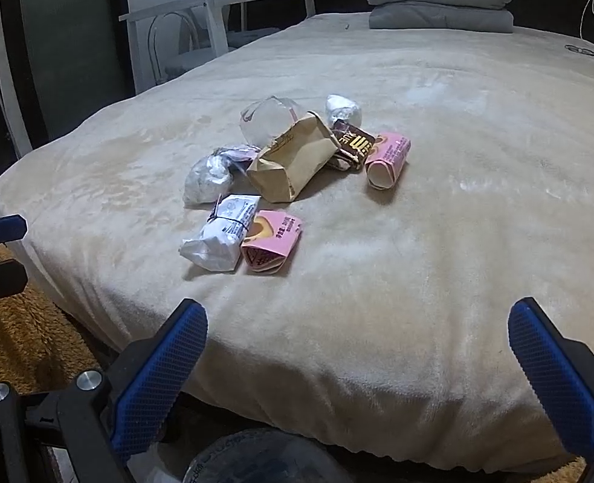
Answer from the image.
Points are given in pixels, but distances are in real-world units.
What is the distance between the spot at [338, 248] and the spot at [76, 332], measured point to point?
~37.5cm

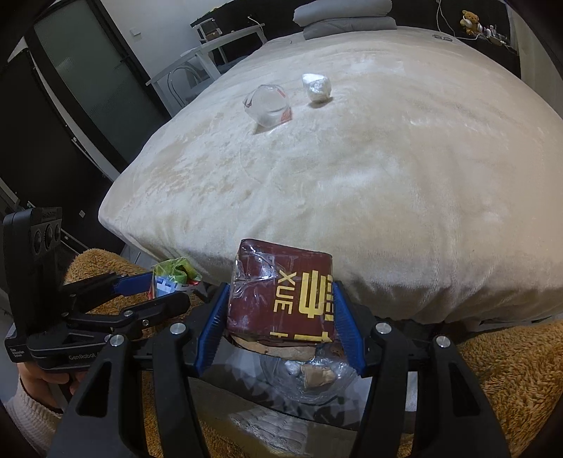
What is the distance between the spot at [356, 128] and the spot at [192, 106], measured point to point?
~65.8cm

